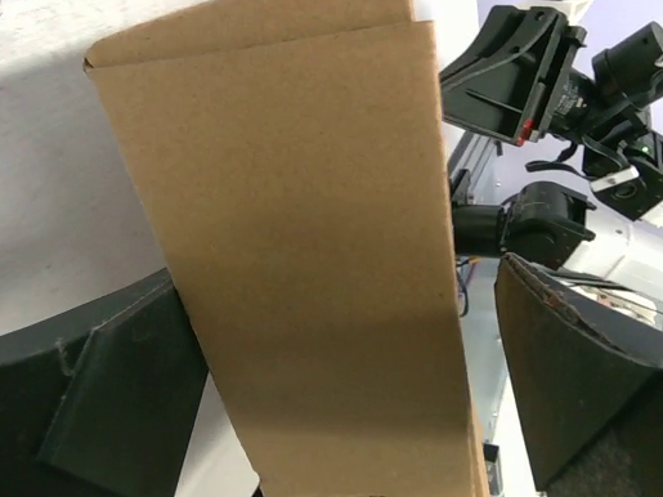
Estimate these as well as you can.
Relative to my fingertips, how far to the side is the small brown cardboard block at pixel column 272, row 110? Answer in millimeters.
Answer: left: 14
